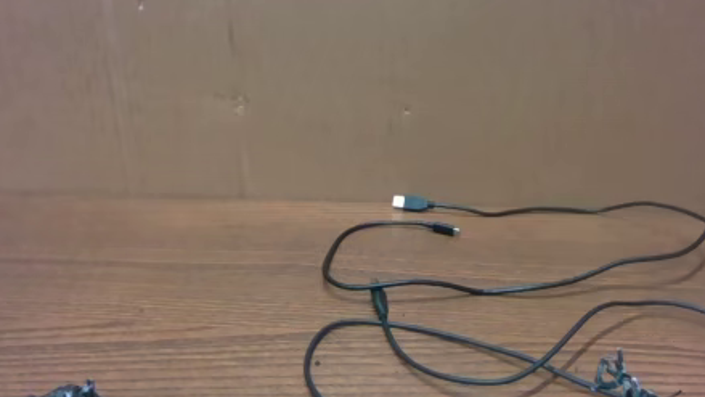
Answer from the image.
What distance is point <532, 66> from the camera at, in cm? Just the number.
56.9
Determine whether point <641, 102> or point <452, 280> is closer to the camera.
point <452, 280>
I need to know which of point <116, 270> and point <514, 114> is farther from the camera.
point <514, 114>
Along the viewing direction, how far away is point <471, 90>, in cm? Just the number.
58.4
does the camera sit more than 80 centimeters from point <5, 233>
Yes or no?
No.
